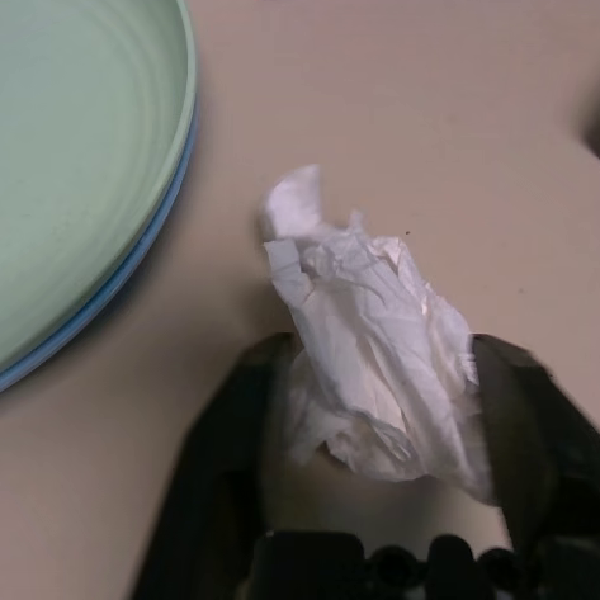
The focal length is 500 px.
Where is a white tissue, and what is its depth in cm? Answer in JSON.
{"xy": [383, 381], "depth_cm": 10.2}
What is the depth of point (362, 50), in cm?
18.7
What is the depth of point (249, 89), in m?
0.173
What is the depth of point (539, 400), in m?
0.085
